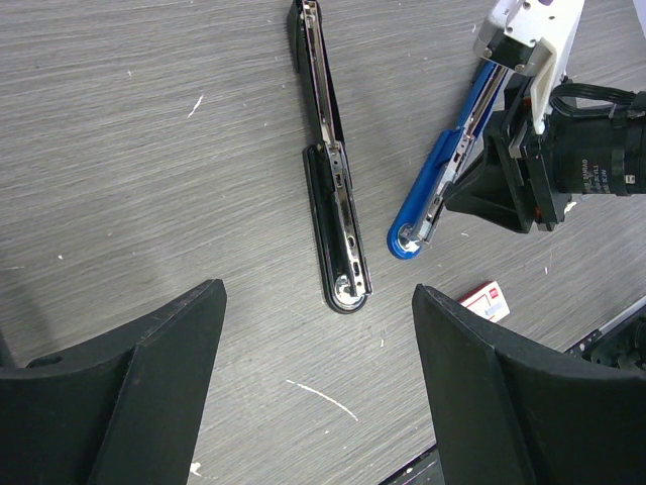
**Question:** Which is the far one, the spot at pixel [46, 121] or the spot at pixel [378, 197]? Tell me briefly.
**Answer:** The spot at pixel [378, 197] is further away.

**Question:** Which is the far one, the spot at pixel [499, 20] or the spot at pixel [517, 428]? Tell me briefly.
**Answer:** The spot at pixel [499, 20] is further away.

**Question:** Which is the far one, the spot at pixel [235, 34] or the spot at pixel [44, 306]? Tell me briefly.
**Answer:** The spot at pixel [235, 34] is further away.

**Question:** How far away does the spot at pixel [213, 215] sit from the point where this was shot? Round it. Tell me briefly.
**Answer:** I'd estimate 33 cm.

